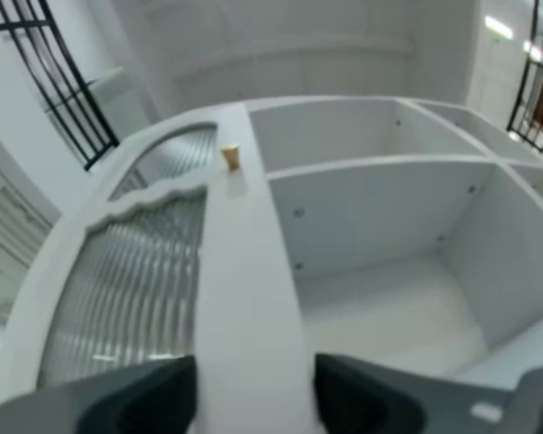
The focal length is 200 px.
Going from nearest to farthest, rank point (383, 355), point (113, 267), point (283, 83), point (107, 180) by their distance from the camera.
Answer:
1. point (113, 267)
2. point (383, 355)
3. point (107, 180)
4. point (283, 83)

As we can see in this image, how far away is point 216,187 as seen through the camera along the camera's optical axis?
19.6 centimetres

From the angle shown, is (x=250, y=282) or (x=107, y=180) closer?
(x=250, y=282)

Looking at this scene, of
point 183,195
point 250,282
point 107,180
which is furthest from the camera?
point 107,180

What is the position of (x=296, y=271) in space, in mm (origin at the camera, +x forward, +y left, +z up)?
(349, -47, -98)

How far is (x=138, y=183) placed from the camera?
0.271 meters

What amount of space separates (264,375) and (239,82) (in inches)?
182.49

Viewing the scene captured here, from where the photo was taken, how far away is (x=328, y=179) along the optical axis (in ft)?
0.764

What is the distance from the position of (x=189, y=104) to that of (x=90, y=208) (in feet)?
14.735

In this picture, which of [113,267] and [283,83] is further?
[283,83]

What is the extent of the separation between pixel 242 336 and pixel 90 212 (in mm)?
293

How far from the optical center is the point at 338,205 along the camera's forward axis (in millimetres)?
261

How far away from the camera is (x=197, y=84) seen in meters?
3.564

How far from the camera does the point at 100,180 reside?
30.5 centimetres

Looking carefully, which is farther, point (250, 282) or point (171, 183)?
point (171, 183)

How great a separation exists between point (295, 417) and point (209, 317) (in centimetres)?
7.1

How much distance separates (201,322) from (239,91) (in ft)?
15.142

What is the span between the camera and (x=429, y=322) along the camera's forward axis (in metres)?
0.281

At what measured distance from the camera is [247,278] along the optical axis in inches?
4.63

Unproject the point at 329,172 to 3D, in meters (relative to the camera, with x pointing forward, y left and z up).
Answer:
(0.228, -0.066, 0.051)

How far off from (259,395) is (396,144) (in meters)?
0.631

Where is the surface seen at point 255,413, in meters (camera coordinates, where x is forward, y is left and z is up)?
(0.062, 0.005, -0.087)

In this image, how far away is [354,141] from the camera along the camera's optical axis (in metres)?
0.529
